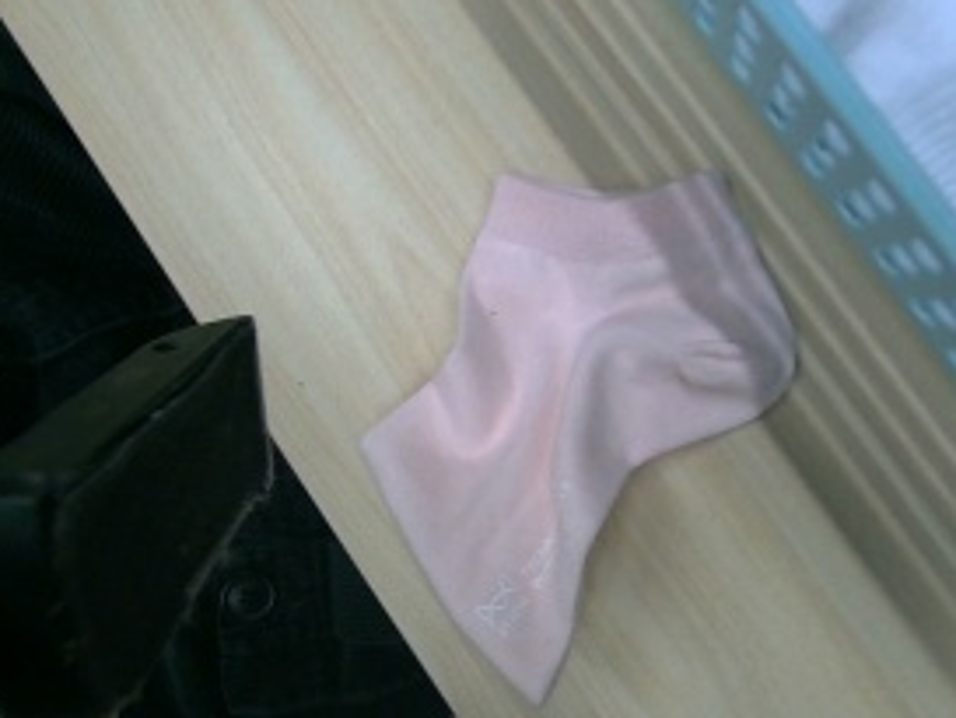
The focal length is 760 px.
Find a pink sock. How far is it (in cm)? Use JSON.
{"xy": [583, 380], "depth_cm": 21.2}
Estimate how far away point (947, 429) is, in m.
0.202
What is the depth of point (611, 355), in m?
0.213
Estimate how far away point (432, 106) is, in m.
0.223
